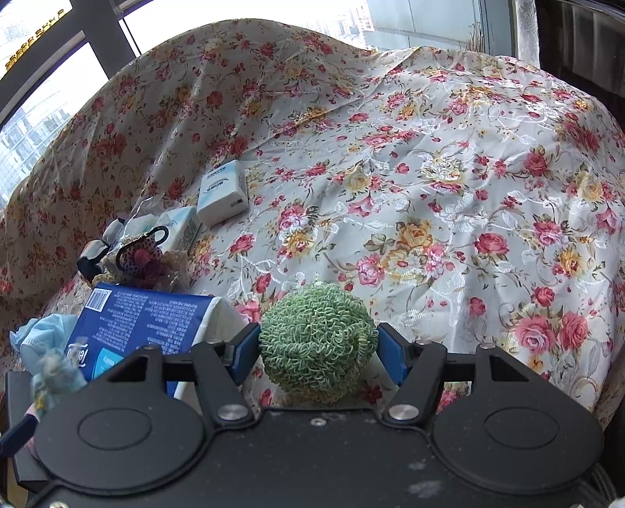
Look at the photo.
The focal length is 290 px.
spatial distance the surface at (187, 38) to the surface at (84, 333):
0.40 m
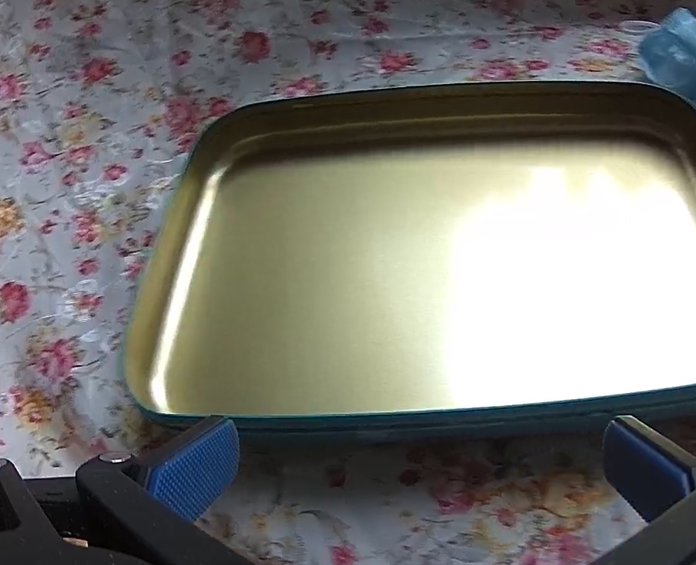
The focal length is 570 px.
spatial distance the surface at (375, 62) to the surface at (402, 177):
0.14 m
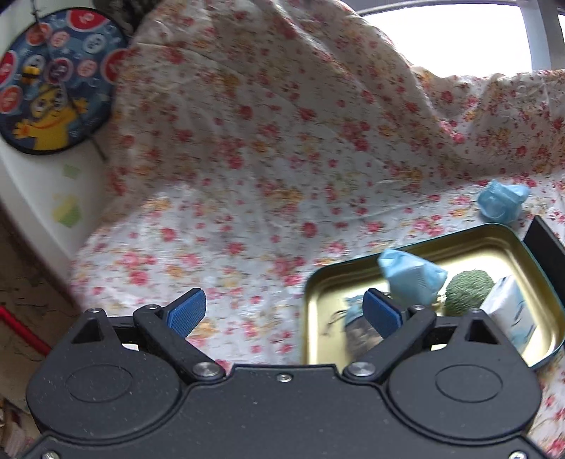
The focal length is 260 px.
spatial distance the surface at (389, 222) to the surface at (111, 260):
0.44 m
